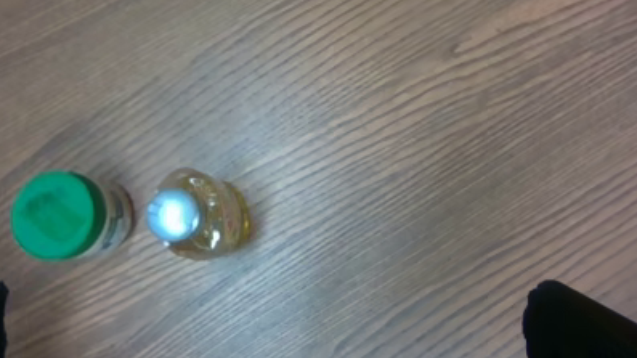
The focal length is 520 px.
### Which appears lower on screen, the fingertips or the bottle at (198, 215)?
In the frame, the fingertips appear lower than the bottle at (198, 215).

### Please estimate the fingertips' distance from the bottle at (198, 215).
That's about 0.284m.

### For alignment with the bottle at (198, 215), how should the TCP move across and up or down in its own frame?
Move the gripper 0.058m left and 0.148m down.

